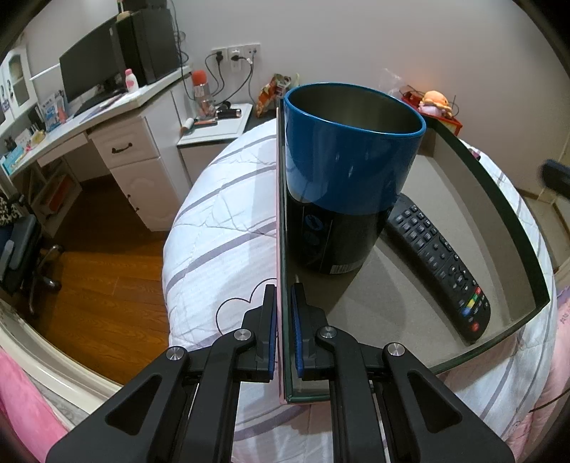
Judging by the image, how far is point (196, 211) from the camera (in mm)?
203

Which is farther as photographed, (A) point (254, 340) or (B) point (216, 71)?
(B) point (216, 71)

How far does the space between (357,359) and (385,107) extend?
0.129 m

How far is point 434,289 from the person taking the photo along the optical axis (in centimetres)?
13.7

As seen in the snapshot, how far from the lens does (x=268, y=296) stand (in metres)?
0.109

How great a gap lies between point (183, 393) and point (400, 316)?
5.62 inches

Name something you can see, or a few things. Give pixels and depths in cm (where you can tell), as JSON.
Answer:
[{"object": "blue can", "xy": [349, 171], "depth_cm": 8.5}, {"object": "tray", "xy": [527, 249]}, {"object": "remote", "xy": [441, 263], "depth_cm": 13.8}, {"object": "bed", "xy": [220, 228], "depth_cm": 18.6}]

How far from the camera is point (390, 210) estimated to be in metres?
0.112

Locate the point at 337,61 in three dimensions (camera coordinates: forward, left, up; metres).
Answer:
(0.813, -0.294, 0.858)

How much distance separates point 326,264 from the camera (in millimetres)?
141

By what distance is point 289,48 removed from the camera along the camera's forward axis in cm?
77.7

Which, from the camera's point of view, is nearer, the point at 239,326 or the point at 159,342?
the point at 239,326

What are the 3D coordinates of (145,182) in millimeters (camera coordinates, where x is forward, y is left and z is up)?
(804, 574, 219)

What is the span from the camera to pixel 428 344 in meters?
0.116

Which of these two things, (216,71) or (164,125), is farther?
(216,71)

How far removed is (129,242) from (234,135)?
0.834 m

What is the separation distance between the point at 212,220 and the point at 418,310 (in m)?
0.188

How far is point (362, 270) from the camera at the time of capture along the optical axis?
0.156 m
